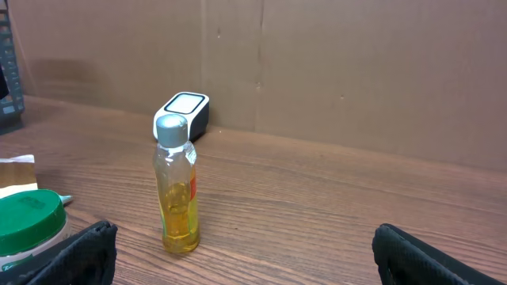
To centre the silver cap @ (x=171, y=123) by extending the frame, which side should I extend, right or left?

left

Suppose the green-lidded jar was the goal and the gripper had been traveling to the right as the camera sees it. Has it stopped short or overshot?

overshot

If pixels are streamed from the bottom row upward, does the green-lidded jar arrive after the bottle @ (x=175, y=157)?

no

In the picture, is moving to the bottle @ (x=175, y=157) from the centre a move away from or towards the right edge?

away from

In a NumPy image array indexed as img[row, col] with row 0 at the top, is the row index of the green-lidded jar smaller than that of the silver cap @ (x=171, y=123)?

no

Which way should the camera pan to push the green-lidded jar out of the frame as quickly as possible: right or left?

right

